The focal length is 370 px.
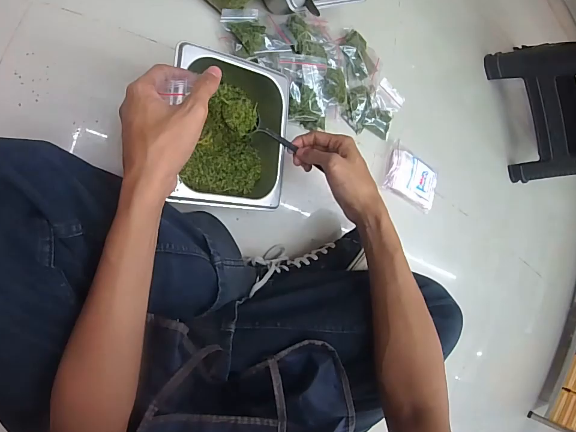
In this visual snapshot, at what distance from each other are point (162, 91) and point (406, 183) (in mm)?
487

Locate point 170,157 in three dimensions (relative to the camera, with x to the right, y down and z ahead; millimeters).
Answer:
(-87, -44, 264)

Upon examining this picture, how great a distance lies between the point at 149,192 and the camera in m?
0.26

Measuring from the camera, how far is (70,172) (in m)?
0.25

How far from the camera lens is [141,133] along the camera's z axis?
0.848 ft

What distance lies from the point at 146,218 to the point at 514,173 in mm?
1018

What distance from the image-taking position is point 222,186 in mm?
427

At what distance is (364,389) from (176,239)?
0.28 m

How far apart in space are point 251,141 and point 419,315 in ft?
0.98

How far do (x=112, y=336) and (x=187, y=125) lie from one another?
0.578 ft

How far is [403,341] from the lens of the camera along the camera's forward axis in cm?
36.4

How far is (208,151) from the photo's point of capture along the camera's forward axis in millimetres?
436

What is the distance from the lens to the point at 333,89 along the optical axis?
0.54m

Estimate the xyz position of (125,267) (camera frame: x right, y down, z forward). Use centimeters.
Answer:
(-12.0, 4.0, 25.4)

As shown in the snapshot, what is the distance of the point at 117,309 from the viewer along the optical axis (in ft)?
0.83

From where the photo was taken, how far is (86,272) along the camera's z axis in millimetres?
256

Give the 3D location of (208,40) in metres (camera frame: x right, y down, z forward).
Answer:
(-0.102, -0.250, 0.472)
